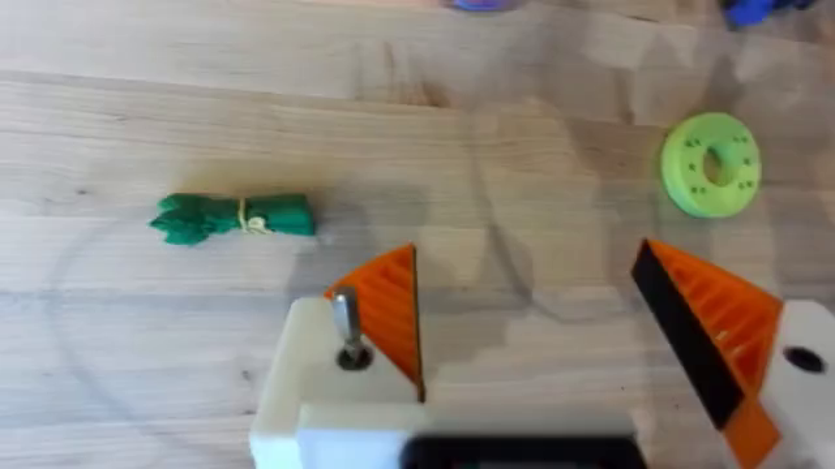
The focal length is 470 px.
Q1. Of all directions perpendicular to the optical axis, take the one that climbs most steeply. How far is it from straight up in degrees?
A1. 76

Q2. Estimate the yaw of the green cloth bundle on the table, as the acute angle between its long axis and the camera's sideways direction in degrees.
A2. 1

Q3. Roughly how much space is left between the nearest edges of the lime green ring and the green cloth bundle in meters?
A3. 0.293

